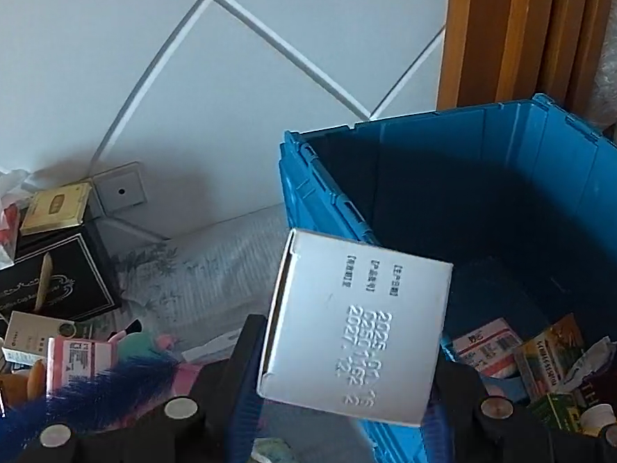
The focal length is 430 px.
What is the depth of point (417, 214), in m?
0.618
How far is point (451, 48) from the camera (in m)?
0.759
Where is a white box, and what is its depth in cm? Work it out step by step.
Pixel: (356, 314)
Opposite edges: (336, 413), (373, 245)
Size in the image = √((373 − 336)² + (413 − 245)²) = 172 px
True size ≈ 3.5 cm
Depth = focal length × true size / size in the image = 430 × 3.5 / 172 = 8.8 cm
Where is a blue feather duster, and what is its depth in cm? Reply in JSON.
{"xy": [89, 405], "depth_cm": 36.5}
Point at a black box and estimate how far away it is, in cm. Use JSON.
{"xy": [82, 283], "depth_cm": 58.4}
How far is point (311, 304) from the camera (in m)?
0.084
